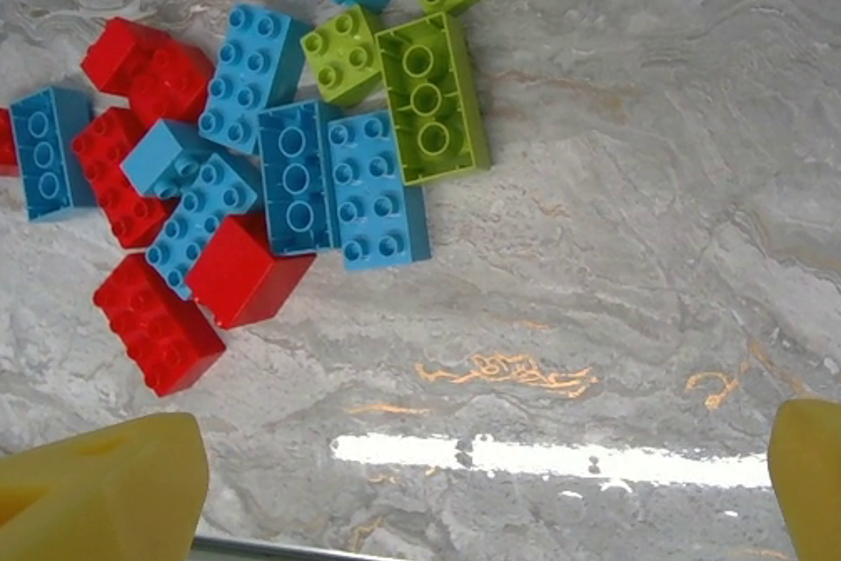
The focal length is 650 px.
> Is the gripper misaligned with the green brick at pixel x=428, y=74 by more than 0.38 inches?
Yep.
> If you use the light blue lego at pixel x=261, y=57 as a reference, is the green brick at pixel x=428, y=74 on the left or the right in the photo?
Right.
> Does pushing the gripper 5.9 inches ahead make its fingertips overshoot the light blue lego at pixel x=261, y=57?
Nope.
